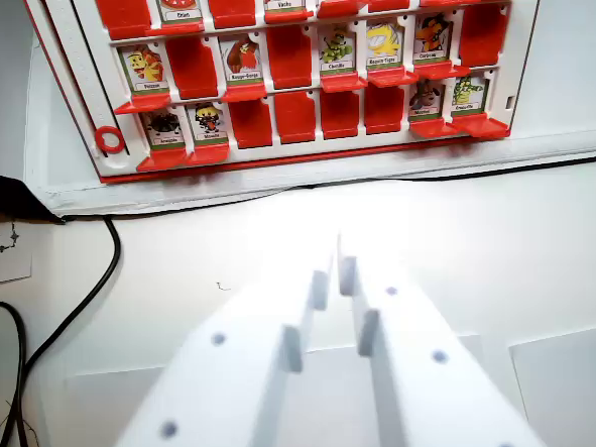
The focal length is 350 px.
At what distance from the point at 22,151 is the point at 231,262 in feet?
0.605

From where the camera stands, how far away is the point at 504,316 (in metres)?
0.262

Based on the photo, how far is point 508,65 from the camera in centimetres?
23.7

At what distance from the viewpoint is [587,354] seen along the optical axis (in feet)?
0.840

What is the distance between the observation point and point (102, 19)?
0.666ft

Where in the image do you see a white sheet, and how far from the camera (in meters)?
[573, 389], 0.250 meters

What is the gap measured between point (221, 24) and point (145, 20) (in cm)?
4.5

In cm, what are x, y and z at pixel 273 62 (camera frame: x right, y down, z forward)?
(-1.6, -10.7, 22.6)

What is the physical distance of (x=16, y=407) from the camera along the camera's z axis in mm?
244

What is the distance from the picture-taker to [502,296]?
10.44 inches

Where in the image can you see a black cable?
(85,299)

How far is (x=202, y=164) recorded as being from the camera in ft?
0.803

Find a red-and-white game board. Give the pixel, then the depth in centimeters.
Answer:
(275, 154), 26.2 centimeters

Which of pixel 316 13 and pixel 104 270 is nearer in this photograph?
pixel 316 13

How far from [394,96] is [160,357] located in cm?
25.0

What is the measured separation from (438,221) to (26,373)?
0.322 m

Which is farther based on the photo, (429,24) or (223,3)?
(429,24)

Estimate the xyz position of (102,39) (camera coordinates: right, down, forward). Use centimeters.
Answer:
(-12.0, -11.3, 20.9)

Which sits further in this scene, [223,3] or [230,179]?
[230,179]

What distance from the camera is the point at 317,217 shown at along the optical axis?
27.7 centimetres

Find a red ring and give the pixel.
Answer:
(108, 137)

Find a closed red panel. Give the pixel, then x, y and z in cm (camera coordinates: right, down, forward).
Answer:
(482, 34), at (12.2, -12.5, 22.6)

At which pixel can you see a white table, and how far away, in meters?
(175, 269), 0.269 meters
